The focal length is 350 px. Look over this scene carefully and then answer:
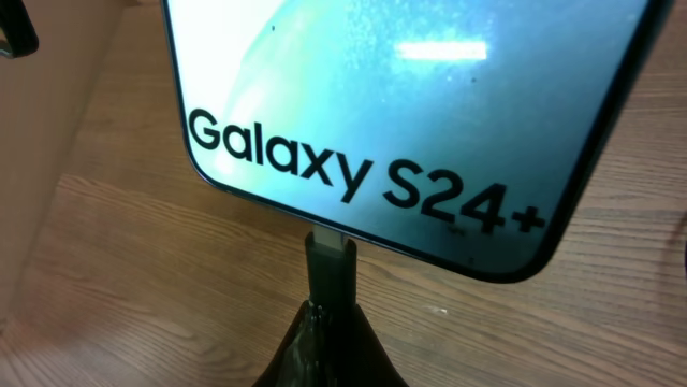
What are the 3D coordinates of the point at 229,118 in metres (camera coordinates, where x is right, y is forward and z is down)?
(-0.022, 0.070, -0.015)

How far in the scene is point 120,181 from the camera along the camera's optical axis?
0.62 metres

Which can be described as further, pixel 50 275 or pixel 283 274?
pixel 50 275

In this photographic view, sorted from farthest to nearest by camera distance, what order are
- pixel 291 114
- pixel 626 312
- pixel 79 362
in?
pixel 79 362
pixel 626 312
pixel 291 114

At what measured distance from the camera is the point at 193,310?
1.599 feet

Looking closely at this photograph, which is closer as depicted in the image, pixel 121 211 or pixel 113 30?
pixel 121 211

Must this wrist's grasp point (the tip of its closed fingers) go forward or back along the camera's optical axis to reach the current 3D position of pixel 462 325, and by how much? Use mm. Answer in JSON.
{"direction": "forward", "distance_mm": 252}

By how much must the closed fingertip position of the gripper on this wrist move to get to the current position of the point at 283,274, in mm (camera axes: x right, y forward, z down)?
(-72, 347, 70)

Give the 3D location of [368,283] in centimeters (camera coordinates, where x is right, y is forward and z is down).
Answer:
(3.2, 39.4, 10.3)

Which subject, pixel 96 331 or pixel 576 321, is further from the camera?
pixel 96 331

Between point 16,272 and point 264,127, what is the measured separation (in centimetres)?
89.0

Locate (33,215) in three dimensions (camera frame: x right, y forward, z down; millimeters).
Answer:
(-612, 688, 47)

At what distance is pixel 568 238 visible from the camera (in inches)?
12.85

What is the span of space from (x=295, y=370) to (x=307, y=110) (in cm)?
4.5

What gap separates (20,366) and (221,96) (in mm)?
835

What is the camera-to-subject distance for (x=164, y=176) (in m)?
0.57

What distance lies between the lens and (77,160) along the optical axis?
2.269 ft

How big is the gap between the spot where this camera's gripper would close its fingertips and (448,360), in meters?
0.30

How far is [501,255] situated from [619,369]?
340mm

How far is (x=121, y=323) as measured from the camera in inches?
21.21

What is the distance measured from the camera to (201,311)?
48.2 cm

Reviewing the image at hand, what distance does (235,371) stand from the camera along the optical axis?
43.8cm

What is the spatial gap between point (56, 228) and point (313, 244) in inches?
31.62

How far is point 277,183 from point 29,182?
0.85 meters

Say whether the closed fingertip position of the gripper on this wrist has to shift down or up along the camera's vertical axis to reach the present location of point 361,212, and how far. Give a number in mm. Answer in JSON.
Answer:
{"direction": "up", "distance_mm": 31}

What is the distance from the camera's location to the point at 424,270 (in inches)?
14.70

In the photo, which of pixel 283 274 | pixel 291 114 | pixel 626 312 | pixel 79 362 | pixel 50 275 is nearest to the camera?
pixel 291 114
